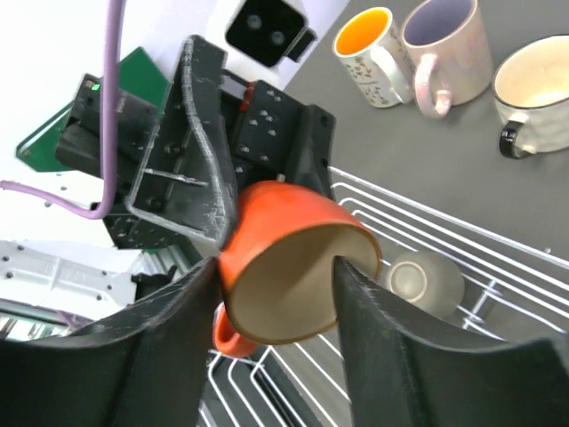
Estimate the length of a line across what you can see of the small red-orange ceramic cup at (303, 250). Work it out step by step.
Real span ≈ 6.3 cm
Endpoints: (272, 344), (322, 196)
Apparent span = sqrt((322 - 272)^2 + (344 - 196)^2) = 156 px
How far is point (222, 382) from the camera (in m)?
0.51
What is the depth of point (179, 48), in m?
0.68
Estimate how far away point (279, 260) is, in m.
0.12
